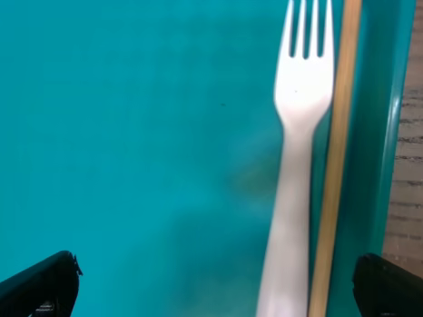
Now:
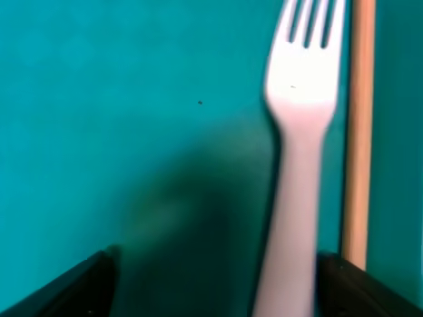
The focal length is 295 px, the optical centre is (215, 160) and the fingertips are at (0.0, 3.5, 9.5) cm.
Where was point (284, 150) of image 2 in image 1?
[287, 141]
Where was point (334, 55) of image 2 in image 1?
[329, 61]
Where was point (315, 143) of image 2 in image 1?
[308, 134]
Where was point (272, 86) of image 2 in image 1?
[279, 94]
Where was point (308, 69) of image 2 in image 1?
[307, 75]
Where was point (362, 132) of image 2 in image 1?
[340, 123]
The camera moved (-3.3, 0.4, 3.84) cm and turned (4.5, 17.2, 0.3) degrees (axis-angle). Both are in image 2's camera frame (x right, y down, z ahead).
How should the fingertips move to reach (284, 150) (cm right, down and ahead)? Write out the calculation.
Same point in image 1: (287, 141)
Lens distortion: small
Corrected for the turn = (287, 141) rotated by (-4.5, -17.2, -0.3) degrees = (197, 164)
Disparity in x = 197 - 284 = -87 px
Pixels from centre = 197 - 215 = -18 px
Depth = (focal length * move right - pixels from centre * move ahead) / disparity = (295 * (-3.3) - (-18) * 3.84) / (-87) = (-973.5 - (-69.12)) / (-87) = -904.38 / (-87) = 10.4 cm
Right of the camera = (x - centre x) * depth / focal length = (284 - 215) * 10.4 / 295 = 2.4 cm
Down from the camera = (y - centre y) * depth / focal length = (150 - 160) * 10.4 / 295 = -0.4 cm
Offset = (right, down, depth) - fingertips = (2.4, -0.4, 10.4) - (0.0, 3.5, 9.5) = (2.4, -3.9, 0.9) cm
Between the fingers? no
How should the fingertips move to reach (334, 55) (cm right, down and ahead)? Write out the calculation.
Same point in image 1: (329, 61)
Lens distortion: small
Corrected for the turn = (329, 61) rotated by (-4.5, -17.2, -0.3) degrees = (233, 91)
Disparity in x = 233 - 334 = -101 px
Pixels from centre = 233 - 215 = 18 px
Depth = (focal length * move right - pixels from centre * move ahead) / disparity = (295 * (-3.3) - 18 * 3.84) / (-101) = (-973.5 - 69.12) / (-101) = -1042.62 / (-101) = 10.3 cm
Right of the camera = (x - centre x) * depth / focal length = (334 - 215) * 10.3 / 295 = 4.2 cm
Down from the camera = (y - centre y) * depth / focal length = (55 - 160) * 10.3 / 295 = -3.7 cm
Offset = (right, down, depth) - fingertips = (4.2, -3.7, 10.3) - (0.0, 3.5, 9.5) = (4.2, -7.2, 0.8) cm
Between the fingers? no
